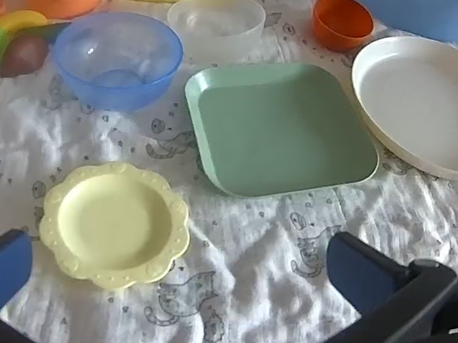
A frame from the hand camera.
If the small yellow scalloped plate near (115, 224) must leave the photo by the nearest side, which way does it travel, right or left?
left

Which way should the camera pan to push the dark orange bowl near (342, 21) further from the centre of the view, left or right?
left

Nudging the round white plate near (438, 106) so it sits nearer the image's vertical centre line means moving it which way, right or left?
left

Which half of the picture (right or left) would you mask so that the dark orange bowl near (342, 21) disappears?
right

